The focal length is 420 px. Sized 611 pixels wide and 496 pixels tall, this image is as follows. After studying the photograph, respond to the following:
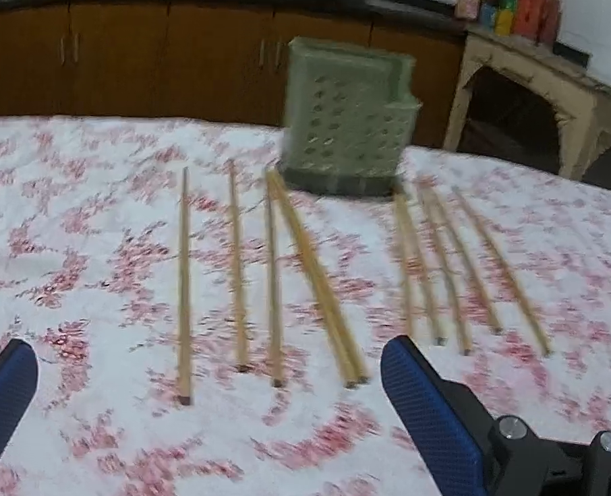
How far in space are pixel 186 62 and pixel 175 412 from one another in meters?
1.436

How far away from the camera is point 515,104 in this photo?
160.9 centimetres

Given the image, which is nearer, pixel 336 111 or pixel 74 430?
pixel 74 430

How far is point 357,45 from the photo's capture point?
1.428 meters

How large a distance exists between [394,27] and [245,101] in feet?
2.143

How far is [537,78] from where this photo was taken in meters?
1.037

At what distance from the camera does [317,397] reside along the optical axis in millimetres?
236

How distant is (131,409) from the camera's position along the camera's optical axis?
0.201 meters

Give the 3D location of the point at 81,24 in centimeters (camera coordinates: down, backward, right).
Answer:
(-82.4, -118.5, -77.5)

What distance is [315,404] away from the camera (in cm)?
23.3

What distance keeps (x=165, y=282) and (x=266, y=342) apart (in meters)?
0.086

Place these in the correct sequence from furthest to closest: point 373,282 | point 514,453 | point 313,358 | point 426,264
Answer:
point 426,264 > point 373,282 > point 313,358 > point 514,453

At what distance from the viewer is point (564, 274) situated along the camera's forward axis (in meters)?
0.399

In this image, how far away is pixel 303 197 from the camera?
0.417 m

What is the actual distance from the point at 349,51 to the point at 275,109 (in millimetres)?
1210

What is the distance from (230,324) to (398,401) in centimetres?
17.3

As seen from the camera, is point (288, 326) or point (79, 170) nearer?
point (288, 326)

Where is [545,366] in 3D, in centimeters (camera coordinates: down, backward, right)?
(9.5, -28.8, 20.1)

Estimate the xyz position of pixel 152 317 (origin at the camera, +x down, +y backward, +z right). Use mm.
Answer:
(46, -256, -99)

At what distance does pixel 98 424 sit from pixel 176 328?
0.084 meters

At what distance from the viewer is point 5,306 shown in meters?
0.227

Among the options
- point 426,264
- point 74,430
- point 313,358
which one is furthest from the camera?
point 426,264

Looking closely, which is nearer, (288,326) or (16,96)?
(288,326)
